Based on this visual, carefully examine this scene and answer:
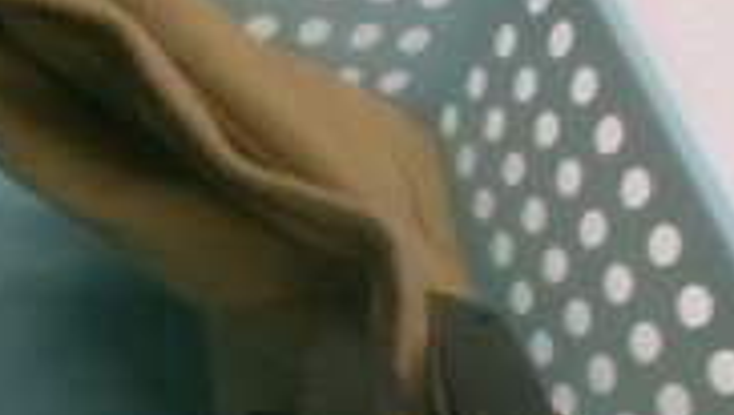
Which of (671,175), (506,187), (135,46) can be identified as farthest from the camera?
(506,187)

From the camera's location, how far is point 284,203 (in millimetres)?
98

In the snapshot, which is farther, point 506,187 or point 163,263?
point 506,187

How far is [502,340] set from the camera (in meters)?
0.10

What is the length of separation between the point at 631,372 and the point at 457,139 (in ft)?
0.29

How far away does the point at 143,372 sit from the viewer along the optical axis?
0.20 metres

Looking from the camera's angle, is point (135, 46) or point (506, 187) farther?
point (506, 187)

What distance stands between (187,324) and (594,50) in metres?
0.12

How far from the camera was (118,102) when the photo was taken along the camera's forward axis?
103 mm

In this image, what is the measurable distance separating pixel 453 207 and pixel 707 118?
0.489ft

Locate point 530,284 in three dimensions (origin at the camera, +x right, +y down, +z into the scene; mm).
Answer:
(41, 20, 227)

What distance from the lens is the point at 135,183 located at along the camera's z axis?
4.13 inches

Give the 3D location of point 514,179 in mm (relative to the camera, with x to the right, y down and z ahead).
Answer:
(38, -7, 235)

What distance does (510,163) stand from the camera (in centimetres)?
23.7

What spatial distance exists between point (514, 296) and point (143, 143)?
0.15 metres

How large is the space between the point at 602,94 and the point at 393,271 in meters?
0.12

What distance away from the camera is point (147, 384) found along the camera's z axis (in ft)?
0.66

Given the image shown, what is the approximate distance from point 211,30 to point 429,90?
0.17 metres

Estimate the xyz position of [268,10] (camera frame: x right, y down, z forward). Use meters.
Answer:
(-0.026, -0.050, 0.229)

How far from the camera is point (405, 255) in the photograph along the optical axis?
0.326 ft

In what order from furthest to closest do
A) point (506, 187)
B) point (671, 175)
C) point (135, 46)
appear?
point (506, 187), point (671, 175), point (135, 46)

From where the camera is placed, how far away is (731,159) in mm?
346
